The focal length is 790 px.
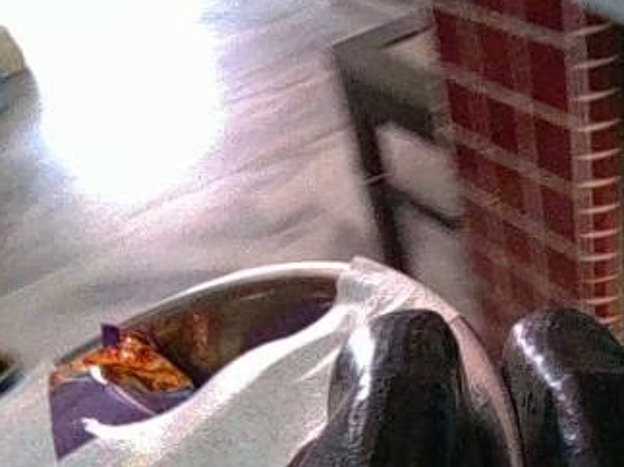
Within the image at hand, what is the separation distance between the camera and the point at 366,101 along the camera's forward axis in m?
1.00

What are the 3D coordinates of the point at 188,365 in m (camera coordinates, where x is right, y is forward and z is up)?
(-0.026, 0.171, -0.028)

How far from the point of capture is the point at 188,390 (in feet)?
0.50

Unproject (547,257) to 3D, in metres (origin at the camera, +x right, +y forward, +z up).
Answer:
(0.165, 0.536, -0.016)

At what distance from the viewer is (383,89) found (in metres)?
0.94

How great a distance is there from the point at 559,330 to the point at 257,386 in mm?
52

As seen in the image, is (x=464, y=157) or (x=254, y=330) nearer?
(x=254, y=330)

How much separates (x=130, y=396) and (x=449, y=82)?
1.458 feet

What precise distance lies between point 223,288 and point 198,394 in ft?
0.12

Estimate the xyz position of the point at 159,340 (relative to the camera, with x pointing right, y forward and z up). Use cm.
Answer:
(-3.2, 17.4, -2.3)

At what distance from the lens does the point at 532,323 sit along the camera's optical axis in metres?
0.10

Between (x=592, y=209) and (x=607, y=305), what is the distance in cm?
8.1

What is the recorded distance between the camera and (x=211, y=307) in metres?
0.17

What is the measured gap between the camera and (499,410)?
0.298ft

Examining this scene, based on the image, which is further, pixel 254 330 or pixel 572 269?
pixel 572 269

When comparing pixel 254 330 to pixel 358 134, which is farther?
pixel 358 134

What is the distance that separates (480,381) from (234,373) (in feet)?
0.16

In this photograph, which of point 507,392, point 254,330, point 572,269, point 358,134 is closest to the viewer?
point 507,392

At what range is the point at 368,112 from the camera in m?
1.02

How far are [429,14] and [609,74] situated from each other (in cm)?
14.9

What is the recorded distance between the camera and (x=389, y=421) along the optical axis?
6.9cm

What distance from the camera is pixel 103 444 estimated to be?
0.13 m

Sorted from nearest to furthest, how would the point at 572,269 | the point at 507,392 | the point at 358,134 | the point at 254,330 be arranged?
1. the point at 507,392
2. the point at 254,330
3. the point at 572,269
4. the point at 358,134
